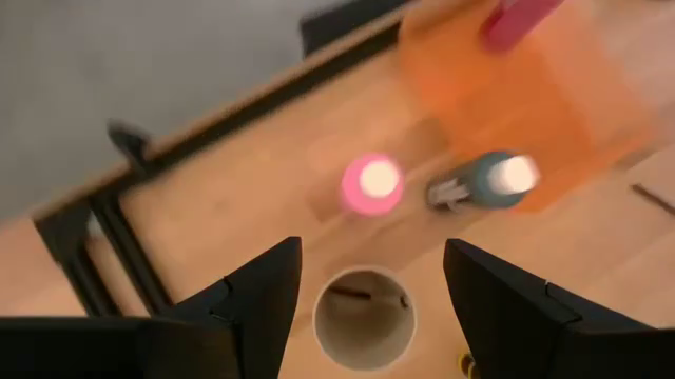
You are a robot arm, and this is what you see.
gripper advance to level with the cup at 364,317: 17.3 centimeters
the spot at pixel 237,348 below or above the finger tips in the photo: below
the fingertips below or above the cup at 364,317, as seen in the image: above
